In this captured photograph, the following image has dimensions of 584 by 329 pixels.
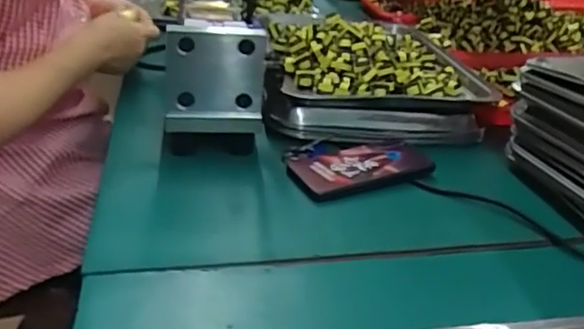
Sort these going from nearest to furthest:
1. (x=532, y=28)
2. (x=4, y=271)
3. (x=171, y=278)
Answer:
(x=171, y=278)
(x=4, y=271)
(x=532, y=28)

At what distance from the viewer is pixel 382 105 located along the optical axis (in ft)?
2.438

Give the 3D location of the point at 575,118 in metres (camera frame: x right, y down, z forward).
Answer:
(0.280, -0.045, 0.566)

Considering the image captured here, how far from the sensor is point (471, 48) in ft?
3.579

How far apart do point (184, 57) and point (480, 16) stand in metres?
0.726

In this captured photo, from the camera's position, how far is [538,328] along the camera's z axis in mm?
430

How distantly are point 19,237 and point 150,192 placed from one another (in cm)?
29.6

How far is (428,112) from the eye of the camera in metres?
0.760

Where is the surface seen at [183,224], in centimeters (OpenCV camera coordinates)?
(-9.8, 5.4, 57.2)

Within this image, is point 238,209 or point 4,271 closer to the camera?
point 238,209

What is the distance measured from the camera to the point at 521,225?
0.586 meters

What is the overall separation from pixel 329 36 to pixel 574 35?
1.849ft

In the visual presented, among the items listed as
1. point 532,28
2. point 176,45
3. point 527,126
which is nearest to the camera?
point 176,45

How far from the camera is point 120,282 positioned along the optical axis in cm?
47.2

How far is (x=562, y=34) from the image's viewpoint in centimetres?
111.0

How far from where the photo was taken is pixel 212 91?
646 millimetres

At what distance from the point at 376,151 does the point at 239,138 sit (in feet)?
0.509

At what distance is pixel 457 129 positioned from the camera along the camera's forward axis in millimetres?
767

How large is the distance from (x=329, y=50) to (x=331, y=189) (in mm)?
271

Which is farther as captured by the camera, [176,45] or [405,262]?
[176,45]

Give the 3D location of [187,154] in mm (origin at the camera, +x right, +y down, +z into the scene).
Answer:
(-114, -13, 684)

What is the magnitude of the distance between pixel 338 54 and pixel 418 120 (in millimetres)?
146
